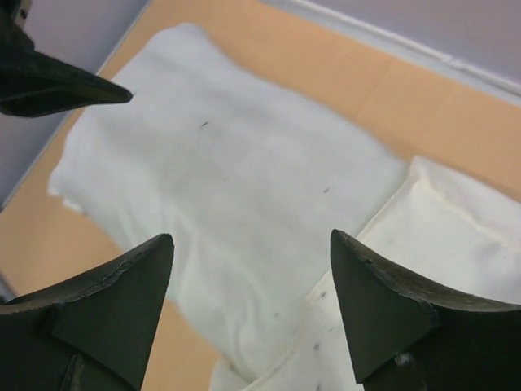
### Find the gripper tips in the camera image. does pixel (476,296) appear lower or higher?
In the camera image, pixel (476,296) appears lower than the gripper tips.

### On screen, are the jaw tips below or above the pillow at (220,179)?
In the photo, the jaw tips are below the pillow at (220,179).

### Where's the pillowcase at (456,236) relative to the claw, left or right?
Right, as far as I can tell.

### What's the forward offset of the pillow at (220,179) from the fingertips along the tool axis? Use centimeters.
That'd be 15.1 cm.

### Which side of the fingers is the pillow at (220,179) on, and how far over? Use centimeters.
That's 3.8 cm to the left.

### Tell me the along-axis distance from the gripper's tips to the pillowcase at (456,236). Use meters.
Still 0.065 m.

